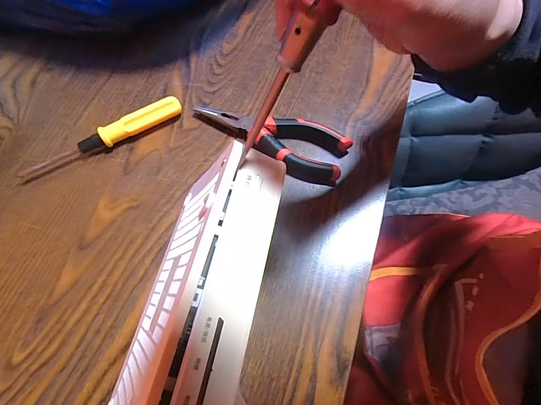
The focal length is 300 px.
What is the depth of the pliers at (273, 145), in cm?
29.7
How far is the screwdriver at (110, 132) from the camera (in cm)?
29.4
